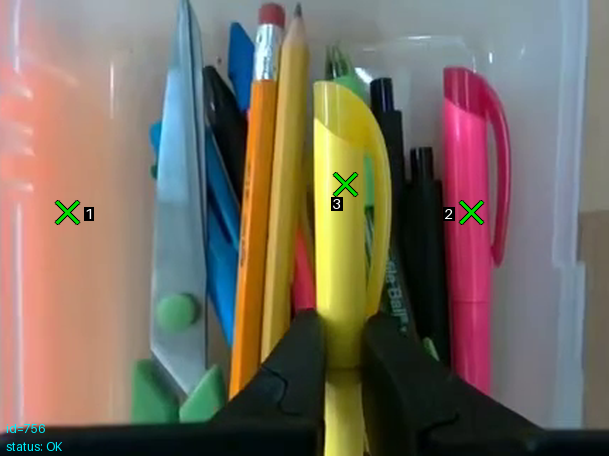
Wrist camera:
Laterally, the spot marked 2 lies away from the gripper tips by three centimetres right.
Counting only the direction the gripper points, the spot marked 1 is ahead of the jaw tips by three centimetres.
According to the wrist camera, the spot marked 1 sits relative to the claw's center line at two centimetres up.
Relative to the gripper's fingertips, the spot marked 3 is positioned zero centimetres left, four centimetres up and zero centimetres back.
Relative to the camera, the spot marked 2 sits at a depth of eleven centimetres.
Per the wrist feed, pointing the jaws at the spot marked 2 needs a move up.
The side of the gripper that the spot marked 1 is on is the left.
